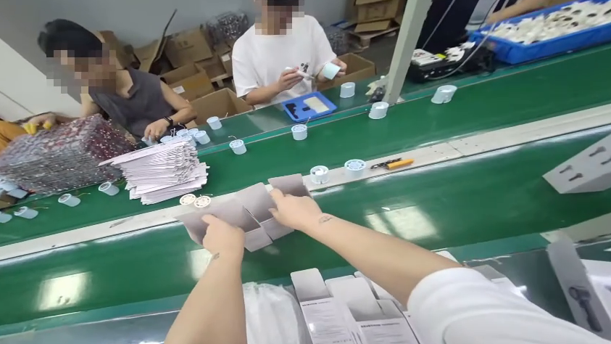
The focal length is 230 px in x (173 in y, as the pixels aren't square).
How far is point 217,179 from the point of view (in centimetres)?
92.5

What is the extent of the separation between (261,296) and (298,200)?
30.1 centimetres

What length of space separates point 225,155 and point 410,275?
82.9cm

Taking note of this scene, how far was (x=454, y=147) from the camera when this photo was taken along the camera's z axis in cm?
84.5

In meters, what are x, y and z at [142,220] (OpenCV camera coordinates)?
(-0.585, 0.225, 0.690)

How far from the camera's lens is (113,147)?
2.909 feet

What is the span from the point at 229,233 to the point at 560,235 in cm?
71.3

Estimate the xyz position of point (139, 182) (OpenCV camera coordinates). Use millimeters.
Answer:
(-609, 39, 731)

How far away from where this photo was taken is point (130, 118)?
3.656ft

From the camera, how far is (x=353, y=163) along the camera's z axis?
752 millimetres

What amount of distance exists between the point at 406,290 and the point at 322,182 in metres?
0.50

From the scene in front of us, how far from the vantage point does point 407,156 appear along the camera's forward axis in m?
0.82

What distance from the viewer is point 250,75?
44.26 inches

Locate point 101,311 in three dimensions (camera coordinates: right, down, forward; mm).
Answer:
(-556, 505, 441)

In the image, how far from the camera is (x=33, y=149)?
0.73 meters

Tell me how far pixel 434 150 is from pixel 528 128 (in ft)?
0.82

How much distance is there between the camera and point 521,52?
1.07 m
